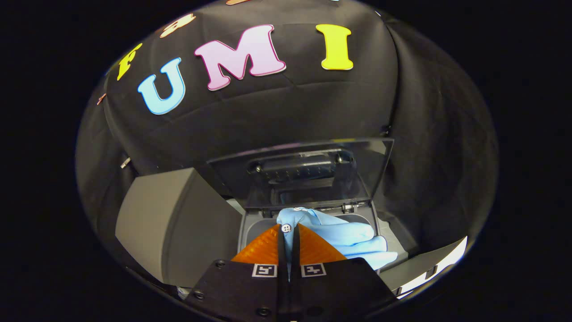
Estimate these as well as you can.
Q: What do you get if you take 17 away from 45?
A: Taking 17 away from 45 leaves 28.
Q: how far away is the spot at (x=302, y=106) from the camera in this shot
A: 61.6 cm
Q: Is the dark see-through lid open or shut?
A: The lid is open, standing raised at the back.
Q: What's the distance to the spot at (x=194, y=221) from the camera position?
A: 22.1 cm
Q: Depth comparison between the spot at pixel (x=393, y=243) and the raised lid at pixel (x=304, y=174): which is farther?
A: the spot at pixel (x=393, y=243)
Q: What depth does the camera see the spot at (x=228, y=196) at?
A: 111.6 cm
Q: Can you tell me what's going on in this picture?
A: A gripper with orange fingers is at a soft light blue item by an open grey container, with colourful letters on a black backdrop behind.
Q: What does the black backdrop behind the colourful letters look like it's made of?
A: It looks like it's made of fabric.
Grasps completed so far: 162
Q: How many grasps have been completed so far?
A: So far, 162 grasps have been completed.
